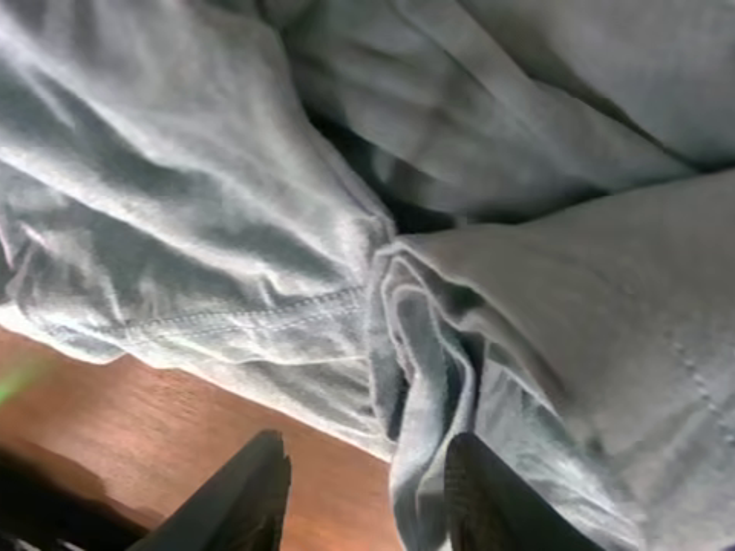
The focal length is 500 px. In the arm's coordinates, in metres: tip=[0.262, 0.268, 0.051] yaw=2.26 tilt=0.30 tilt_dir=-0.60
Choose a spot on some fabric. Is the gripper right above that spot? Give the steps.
Fabric: at (160, 227)
Going straight down, the gripper lands at: (404, 351)
Offset right in the picture ≈ -0.070 m
Offset up in the picture ≈ 0.022 m
Picture right, in the arm's axes = (cos(yaw), sin(yaw)) = (cos(2.26), sin(2.26)) = (-0.636, 0.772)
Picture up, in the arm's axes = (-sin(yaw), cos(yaw)) = (-0.772, -0.636)
Move = offset right × picture right + offset up × picture up = -0.070 × (-0.636, 0.772) + 0.022 × (-0.772, -0.636) = (0.028, -0.068) m
Goal = tip + move = (0.262, 0.268) + (0.028, -0.068) = (0.290, 0.200) m
Length of the move = √(0.028² + (-0.068)²) = 0.074 m
Lined up (within 0.02 m)? 0.074 ≥ 0.02, so no
